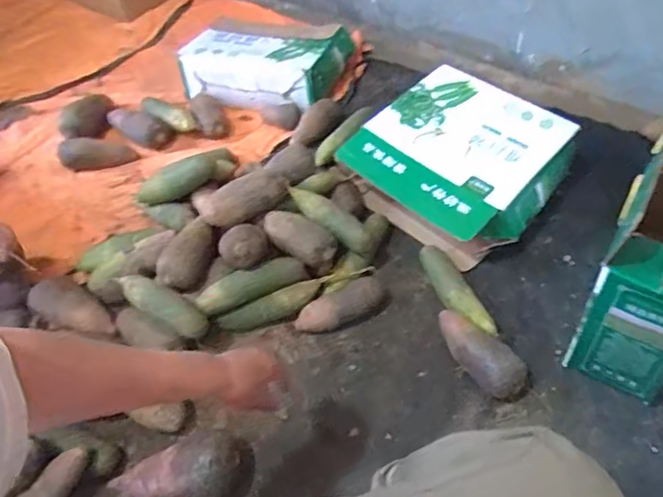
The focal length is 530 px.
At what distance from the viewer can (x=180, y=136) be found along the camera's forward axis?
4.064 ft

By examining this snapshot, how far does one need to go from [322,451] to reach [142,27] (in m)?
1.25

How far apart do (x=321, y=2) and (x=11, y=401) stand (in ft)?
4.48

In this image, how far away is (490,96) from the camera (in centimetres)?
103.8

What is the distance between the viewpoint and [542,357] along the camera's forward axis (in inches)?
33.63

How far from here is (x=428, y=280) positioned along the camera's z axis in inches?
38.28

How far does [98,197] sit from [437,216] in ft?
2.36

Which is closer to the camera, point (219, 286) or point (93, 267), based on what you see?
point (219, 286)

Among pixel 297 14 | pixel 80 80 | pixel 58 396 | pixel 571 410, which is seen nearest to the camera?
pixel 58 396

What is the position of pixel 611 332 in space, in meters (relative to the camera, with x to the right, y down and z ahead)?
(0.396, 0.119, 0.715)

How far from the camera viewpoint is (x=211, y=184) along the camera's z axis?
1070 millimetres

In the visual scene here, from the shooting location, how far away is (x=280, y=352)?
35.27 inches

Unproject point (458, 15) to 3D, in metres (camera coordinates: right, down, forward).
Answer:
(0.322, -0.589, 1.282)

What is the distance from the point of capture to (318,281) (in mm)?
936

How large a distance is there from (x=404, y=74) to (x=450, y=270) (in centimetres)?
65.6

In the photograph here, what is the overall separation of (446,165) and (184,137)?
61.8 cm

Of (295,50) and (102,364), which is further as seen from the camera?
(295,50)

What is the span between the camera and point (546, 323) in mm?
889

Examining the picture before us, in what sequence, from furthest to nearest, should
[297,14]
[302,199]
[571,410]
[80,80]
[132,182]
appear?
[297,14] > [80,80] > [132,182] > [302,199] > [571,410]

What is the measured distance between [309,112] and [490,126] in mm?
436

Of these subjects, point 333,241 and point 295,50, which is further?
point 295,50

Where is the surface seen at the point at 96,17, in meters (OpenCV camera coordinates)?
(-0.651, -0.650, 1.527)

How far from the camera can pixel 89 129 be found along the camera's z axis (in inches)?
50.00
